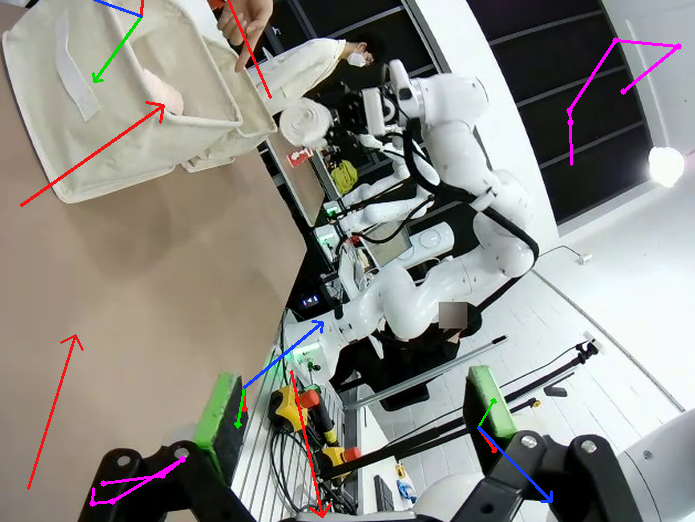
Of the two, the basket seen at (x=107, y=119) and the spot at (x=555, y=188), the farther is the spot at (x=555, y=188).
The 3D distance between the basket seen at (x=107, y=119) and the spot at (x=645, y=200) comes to 18.2 ft.
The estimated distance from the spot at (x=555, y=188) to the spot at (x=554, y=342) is 6.9 ft.
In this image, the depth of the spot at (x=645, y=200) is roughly 13.3 ft.
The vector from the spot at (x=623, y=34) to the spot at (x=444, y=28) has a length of 7.8 ft.
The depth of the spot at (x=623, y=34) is 11.6 ft.
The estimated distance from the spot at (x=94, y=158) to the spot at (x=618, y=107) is 18.1 ft.
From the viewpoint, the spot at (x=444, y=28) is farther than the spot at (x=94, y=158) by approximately 11.5 ft.
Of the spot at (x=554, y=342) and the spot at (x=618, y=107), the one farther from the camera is the spot at (x=618, y=107).
